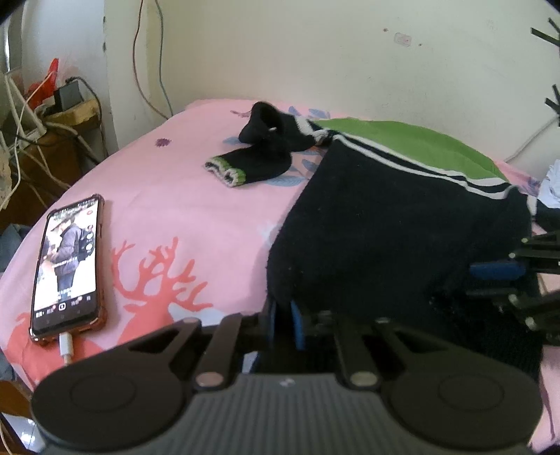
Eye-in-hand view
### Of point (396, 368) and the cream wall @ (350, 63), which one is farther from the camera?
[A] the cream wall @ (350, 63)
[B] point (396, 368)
A

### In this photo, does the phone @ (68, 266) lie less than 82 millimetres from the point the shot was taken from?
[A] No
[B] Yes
A

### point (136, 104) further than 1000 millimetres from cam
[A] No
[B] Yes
A

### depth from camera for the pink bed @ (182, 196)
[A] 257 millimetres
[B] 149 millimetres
A

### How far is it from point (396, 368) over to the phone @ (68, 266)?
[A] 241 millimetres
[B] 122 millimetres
A

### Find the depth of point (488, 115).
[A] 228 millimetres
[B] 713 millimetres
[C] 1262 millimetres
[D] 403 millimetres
D

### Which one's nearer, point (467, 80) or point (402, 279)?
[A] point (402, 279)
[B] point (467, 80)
A

